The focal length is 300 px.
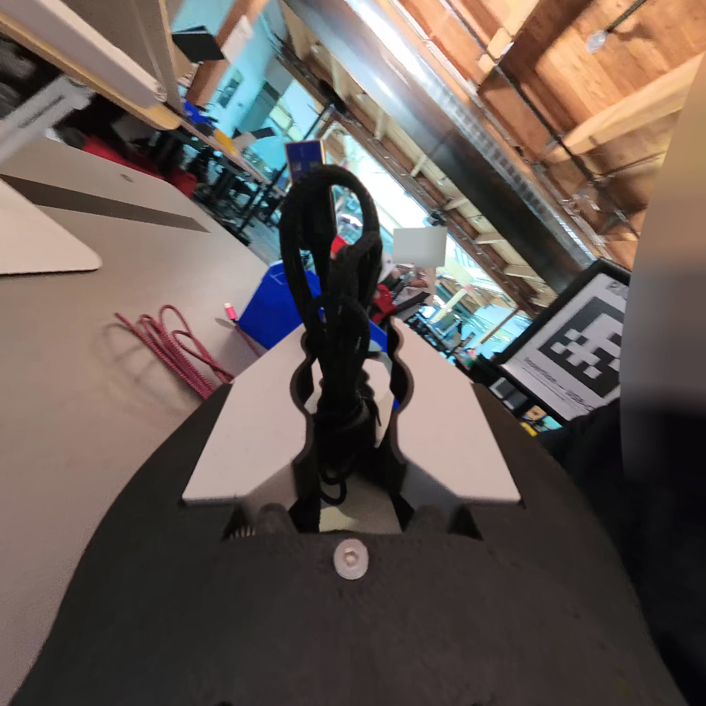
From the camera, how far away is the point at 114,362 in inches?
9.39

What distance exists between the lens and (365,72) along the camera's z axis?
3.629 m

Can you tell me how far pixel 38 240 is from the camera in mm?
277

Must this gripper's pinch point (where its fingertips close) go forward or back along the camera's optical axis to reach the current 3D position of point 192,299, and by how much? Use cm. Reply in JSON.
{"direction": "forward", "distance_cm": 24.6}

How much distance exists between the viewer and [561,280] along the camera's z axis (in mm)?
4358

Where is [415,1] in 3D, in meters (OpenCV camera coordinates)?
(0.675, -3.788, 3.190)

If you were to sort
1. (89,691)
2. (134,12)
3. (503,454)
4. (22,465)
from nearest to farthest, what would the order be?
(89,691) → (503,454) → (22,465) → (134,12)

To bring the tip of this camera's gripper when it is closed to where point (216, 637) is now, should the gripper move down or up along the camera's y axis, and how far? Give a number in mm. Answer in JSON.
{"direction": "down", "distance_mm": 55}

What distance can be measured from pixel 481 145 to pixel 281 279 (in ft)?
13.075

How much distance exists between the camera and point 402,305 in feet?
7.981

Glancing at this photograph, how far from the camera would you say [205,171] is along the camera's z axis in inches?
127.87

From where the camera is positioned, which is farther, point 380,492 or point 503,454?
point 380,492

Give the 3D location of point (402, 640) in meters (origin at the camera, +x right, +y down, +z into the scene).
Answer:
(0.007, 0.040, 0.041)

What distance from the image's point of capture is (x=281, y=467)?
0.068 metres

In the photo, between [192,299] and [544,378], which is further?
[544,378]

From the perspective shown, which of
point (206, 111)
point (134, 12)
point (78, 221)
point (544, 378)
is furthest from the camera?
point (206, 111)

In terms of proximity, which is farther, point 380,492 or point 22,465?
point 380,492

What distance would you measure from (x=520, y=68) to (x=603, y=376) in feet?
13.805

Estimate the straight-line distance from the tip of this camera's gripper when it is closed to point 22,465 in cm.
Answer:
18.6

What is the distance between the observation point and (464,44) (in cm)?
322.2

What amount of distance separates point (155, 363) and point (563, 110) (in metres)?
4.679

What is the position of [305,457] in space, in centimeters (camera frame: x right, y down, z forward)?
(-1.1, 2.5, 7.1)

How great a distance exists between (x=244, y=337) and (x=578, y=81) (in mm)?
4286

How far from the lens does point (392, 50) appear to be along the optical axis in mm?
3149

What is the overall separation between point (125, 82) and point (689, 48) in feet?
12.410

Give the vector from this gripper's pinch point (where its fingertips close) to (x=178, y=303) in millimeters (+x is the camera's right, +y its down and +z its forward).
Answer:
(-216, -46, 216)

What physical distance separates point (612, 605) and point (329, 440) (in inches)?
4.37
